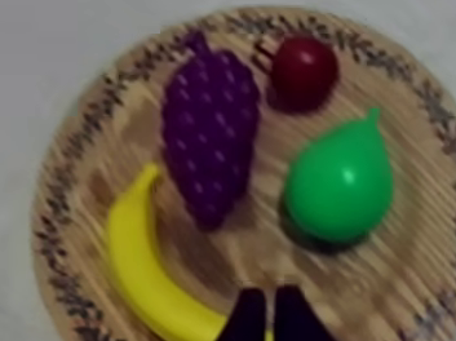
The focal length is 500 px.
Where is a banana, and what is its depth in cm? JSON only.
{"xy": [147, 268], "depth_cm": 30.1}
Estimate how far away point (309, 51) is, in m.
0.34
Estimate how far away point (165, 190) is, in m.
0.36
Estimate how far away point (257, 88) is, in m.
0.34
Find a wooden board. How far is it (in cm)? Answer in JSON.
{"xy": [454, 158], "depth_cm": 34.5}
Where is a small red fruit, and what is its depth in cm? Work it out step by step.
Position in the image: (304, 71)
Edge pixels: (304, 36), (304, 113)
Span in pixels = 113 - 36 = 77 px
Actual span ≈ 5.6 cm
Distance = focal length × actual span / span in pixels = 500 × 5.6 / 77 = 36.4 cm
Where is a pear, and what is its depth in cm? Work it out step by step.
Position in the image: (340, 184)
Edge pixels: (326, 131), (350, 242)
Span in pixels = √((350 - 326)² + (242 - 131)²) = 114 px
Actual span ≈ 7.0 cm
Distance = focal length × actual span / span in pixels = 500 × 7.0 / 114 = 30.7 cm
